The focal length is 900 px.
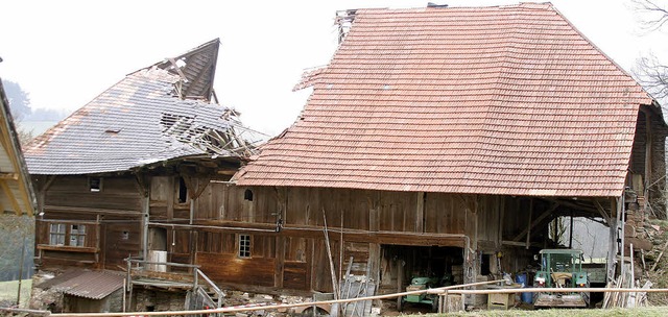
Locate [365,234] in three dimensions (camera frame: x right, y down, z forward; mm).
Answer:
(877, 2085, 24922)

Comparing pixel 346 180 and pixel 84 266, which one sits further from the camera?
pixel 84 266

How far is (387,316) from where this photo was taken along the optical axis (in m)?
23.3

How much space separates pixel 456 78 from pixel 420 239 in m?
5.24

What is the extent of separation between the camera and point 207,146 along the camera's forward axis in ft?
91.1

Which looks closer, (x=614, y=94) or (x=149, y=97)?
(x=614, y=94)

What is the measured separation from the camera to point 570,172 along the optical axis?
2236 cm

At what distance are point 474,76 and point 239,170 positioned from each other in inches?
289

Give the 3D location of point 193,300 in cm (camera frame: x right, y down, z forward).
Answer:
(-393, 399, 2533)

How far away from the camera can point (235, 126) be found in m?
30.3

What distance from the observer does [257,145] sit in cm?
2927

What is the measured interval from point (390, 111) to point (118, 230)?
30.3 feet

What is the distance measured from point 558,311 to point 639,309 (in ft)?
5.03

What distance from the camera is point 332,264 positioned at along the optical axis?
82.3ft

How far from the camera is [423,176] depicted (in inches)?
913

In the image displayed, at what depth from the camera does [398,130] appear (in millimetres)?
25219

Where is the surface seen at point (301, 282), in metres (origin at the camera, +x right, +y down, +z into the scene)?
(-0.93, 3.51, 25.69)

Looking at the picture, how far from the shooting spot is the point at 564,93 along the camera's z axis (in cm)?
2486

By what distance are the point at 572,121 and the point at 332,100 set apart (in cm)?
712

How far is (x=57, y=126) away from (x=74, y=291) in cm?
659
